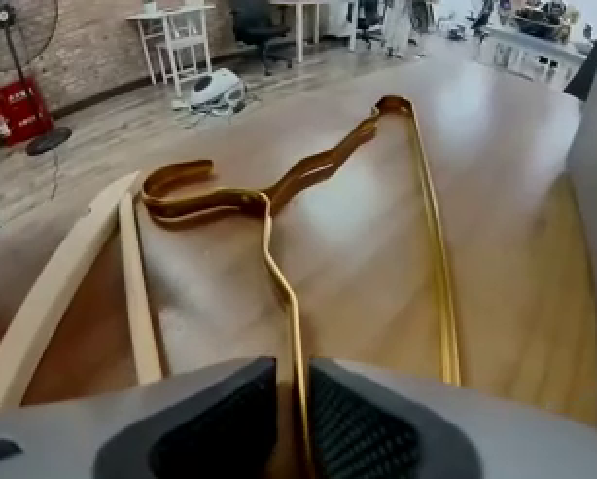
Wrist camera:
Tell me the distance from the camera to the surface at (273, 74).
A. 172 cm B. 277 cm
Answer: B.
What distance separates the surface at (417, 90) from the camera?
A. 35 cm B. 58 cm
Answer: A.
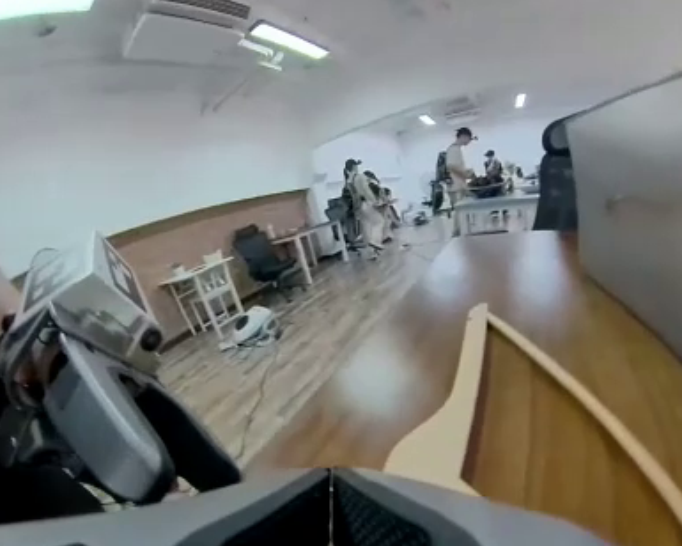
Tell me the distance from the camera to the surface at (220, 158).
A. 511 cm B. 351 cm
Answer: B.
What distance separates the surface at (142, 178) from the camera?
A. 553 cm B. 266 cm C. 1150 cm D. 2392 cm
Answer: B.
